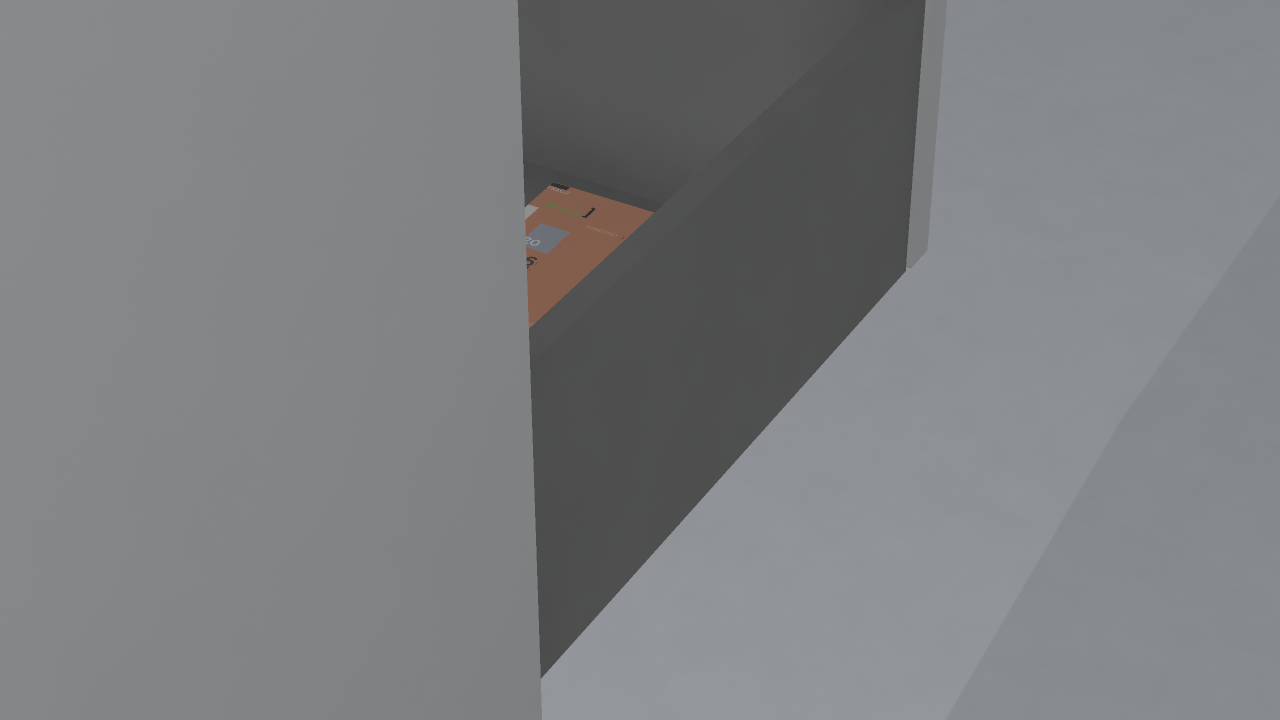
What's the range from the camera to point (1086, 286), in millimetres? Approximately 2916 mm
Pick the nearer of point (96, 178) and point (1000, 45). Point (96, 178)
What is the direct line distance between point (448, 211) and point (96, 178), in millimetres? Approximately 114 mm
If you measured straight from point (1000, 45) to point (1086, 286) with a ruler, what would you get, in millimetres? Approximately 593 mm
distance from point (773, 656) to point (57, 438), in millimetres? Approximately 2016 mm
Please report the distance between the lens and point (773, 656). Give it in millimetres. Approximately 2397 mm
